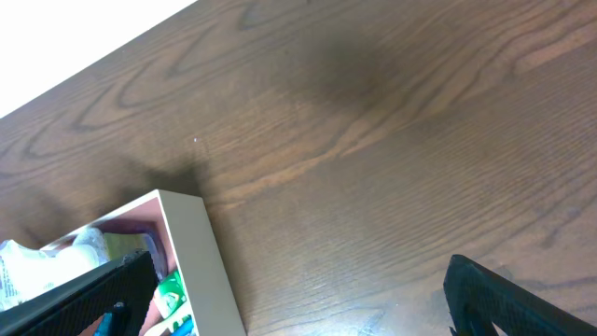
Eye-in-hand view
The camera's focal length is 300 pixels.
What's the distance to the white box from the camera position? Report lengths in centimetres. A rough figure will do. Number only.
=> 35
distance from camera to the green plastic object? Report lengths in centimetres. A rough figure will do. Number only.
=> 37
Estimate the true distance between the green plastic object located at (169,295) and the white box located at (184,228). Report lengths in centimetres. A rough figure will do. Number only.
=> 9
